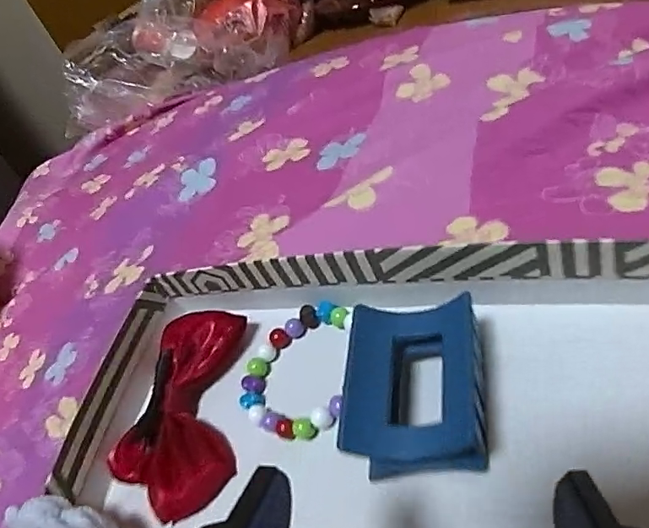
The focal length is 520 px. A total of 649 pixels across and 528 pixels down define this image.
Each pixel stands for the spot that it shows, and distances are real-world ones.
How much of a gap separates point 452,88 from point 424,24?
307 millimetres

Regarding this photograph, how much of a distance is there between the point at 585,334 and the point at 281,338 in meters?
0.139

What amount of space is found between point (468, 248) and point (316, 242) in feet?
0.363

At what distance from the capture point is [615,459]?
5.66 inches

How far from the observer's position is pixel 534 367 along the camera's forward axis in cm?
18.2

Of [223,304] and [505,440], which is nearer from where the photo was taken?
[505,440]

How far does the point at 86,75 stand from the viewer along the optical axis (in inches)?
27.59

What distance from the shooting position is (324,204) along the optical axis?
1.080 ft

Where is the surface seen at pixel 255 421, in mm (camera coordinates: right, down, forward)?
(-32, 69, 223)

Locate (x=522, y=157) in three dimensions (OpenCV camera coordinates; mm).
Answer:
(107, -62, 267)

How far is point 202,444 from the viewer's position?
22.1 centimetres

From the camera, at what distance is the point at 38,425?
1.043 feet

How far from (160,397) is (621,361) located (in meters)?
0.208

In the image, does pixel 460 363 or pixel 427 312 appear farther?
pixel 427 312

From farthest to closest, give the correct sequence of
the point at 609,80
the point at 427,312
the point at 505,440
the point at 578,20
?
the point at 578,20, the point at 609,80, the point at 427,312, the point at 505,440

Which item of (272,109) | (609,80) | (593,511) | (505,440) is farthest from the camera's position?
(272,109)

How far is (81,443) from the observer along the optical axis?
238 mm

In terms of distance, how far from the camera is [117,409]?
259 millimetres

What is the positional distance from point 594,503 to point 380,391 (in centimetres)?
10.2

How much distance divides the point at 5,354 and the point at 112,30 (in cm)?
59.0

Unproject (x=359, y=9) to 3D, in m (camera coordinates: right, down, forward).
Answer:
(0.034, -0.362, 0.671)

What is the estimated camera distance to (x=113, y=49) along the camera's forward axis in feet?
2.521

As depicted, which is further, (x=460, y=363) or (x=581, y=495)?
(x=460, y=363)
